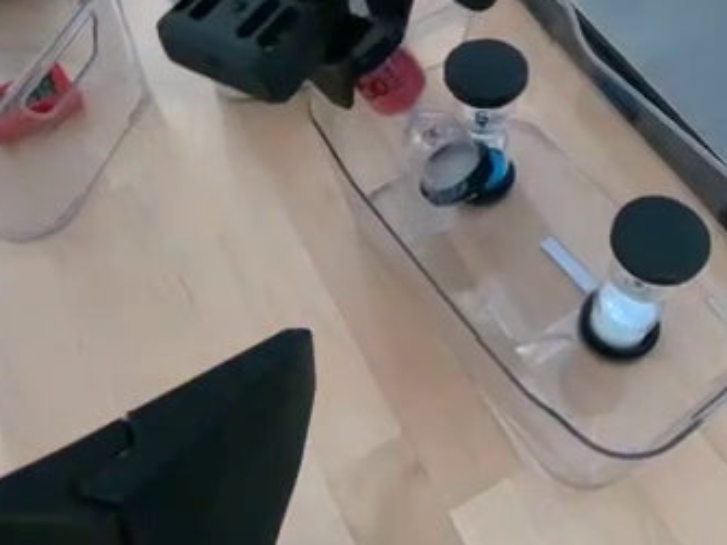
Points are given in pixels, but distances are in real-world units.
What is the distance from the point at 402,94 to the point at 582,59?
0.212m

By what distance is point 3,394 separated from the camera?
424mm

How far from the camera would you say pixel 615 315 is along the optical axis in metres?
0.363

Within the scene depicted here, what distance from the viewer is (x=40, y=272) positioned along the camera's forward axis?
0.461 metres

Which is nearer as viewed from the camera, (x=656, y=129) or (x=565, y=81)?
(x=656, y=129)

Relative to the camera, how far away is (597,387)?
38.5 centimetres

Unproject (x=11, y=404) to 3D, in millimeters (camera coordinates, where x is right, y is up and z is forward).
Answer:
(-189, -72, 420)

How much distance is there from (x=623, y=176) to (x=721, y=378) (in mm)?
148

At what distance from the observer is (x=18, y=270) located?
464 millimetres

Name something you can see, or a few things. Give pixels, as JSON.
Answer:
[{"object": "clear tray", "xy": [689, 404]}]

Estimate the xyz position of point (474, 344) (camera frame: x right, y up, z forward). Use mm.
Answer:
(65, -41, 406)

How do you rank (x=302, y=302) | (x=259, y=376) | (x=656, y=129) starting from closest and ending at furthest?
(x=259, y=376) < (x=302, y=302) < (x=656, y=129)

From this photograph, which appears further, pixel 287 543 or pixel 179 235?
pixel 179 235

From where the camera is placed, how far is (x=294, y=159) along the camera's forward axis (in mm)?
487

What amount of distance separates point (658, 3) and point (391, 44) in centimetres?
168.9

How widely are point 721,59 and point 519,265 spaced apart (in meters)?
1.518

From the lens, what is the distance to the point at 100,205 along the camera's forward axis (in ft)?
1.584

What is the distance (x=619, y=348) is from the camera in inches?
15.12
